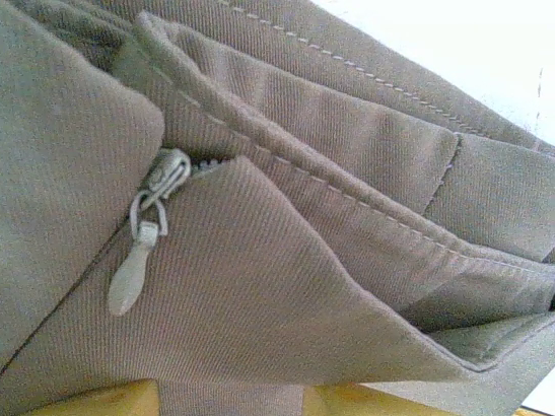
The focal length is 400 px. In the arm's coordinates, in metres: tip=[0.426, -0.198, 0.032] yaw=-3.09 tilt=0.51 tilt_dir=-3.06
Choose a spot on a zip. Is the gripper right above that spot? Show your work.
Zip: pixel (172, 167)
Spot straight below the gripper: (225, 392)
Error right in the image ~ -0.012 m
Error up in the image ~ 0.056 m
Image right, in the arm's axes = (cos(yaw), sin(yaw)) = (cos(-3.09), sin(-3.09)) = (-0.999, -0.052)
Image up, in the arm's axes = (-sin(yaw), cos(yaw)) = (0.052, -0.999)
Move = error right * image right + error up * image up = -0.012 * (-0.999, -0.052) + 0.056 * (0.052, -0.999) = (0.015, -0.055) m
New position = tip + move = (0.426, -0.198) + (0.015, -0.055) = (0.441, -0.253) m
Length of the move = sqrt(0.015**2 + (-0.055)**2) = 0.057 m
Lined up (within 0.02 m)? 0.057 >= 0.02, so no
